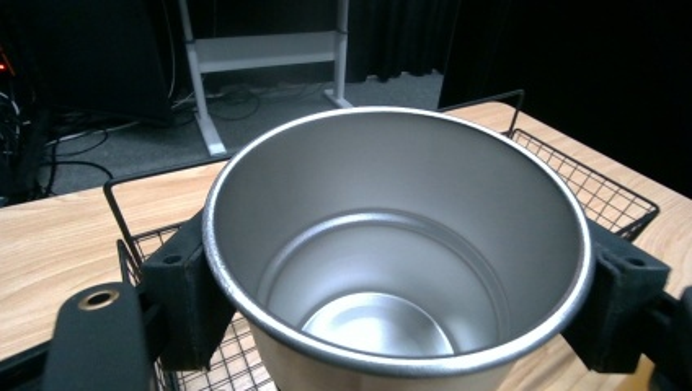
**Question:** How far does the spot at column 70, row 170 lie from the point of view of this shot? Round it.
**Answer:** approximately 1.38m

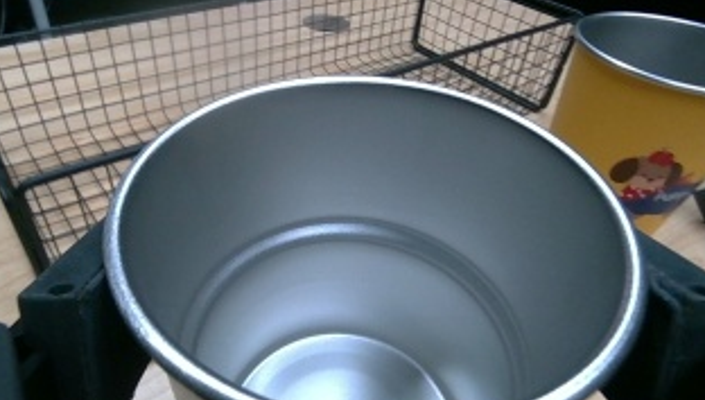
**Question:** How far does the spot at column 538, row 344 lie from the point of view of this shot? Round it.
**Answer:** approximately 0.08m

